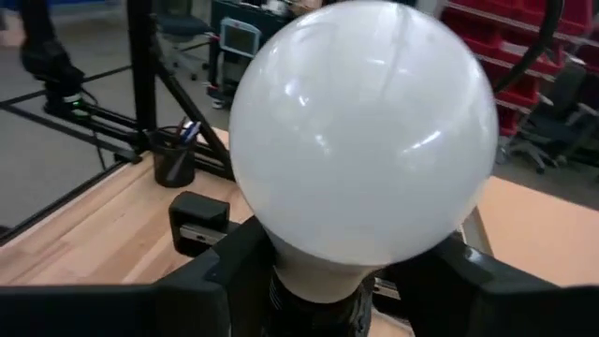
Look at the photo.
In camera coordinates, the lightbulb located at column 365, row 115 has a depth of 6cm.
